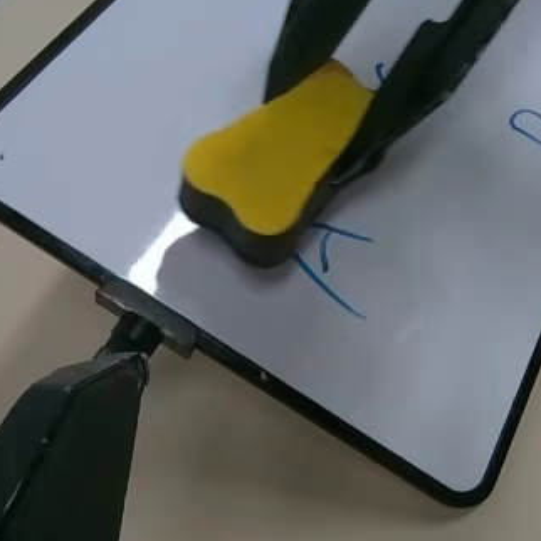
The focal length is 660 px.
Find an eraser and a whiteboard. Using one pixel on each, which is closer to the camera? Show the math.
Eraser: pixel (274, 163), depth ≈ 18.1 cm
Whiteboard: pixel (479, 249), depth ≈ 22.0 cm
Comparison: 18.1 < 22.0
Closer to the camera: eraser
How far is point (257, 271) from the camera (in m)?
0.191
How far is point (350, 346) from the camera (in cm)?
19.3
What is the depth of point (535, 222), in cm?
23.2
